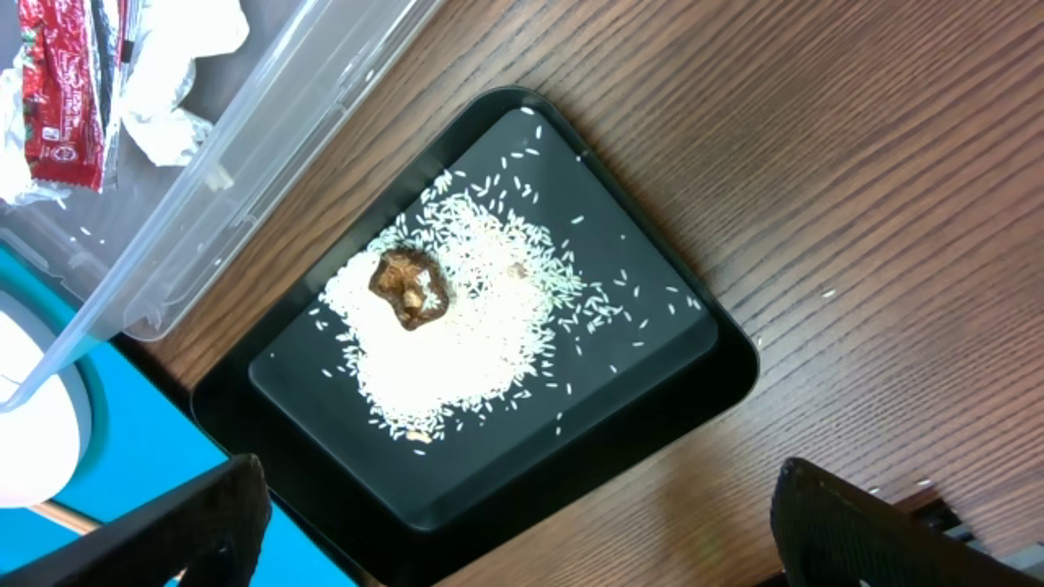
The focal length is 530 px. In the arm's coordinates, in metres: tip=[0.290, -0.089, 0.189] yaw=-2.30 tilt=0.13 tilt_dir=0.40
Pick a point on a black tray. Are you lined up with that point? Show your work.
Black tray: pixel (411, 532)
Spot straight below the gripper: (562, 223)
Error right in the picture ≈ -0.095 m
Error up in the picture ≈ -0.219 m
Picture right, in the arm's axes = (cos(yaw), sin(yaw)) = (cos(-2.30), sin(-2.30)) = (-0.666, -0.746)
Picture up, in the arm's axes = (-sin(yaw), cos(yaw)) = (0.746, -0.666)
Move = error right × picture right + error up × picture up = -0.095 × (-0.666, -0.746) + (-0.219) × (0.746, -0.666) = (-0.100, 0.217) m
Target = tip + move = (0.290, -0.089) + (-0.100, 0.217) = (0.190, 0.128) m
Length of the move = √((-0.100)² + 0.217²) = 0.239 m
Lined up (within 0.02 m)? 0.239 ≥ 0.02, so no
